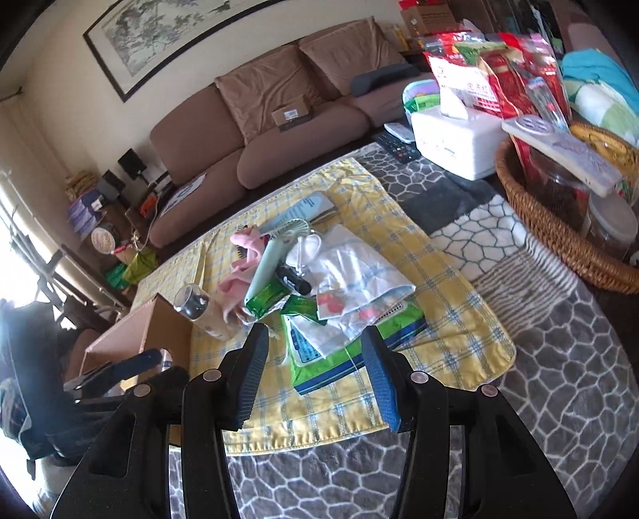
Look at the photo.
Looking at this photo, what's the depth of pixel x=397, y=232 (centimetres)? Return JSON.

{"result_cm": 32.6}

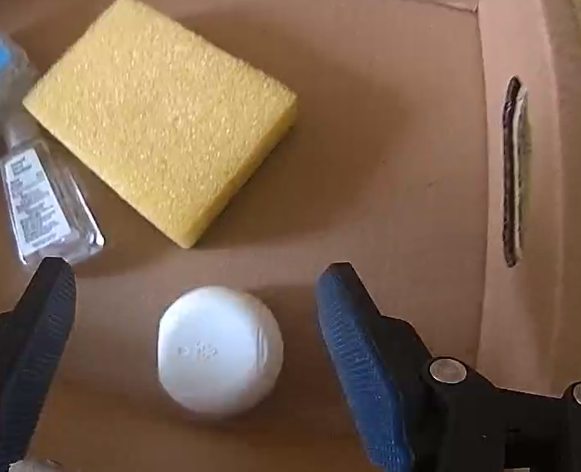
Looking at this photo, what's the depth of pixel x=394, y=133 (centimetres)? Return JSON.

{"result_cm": 21.3}

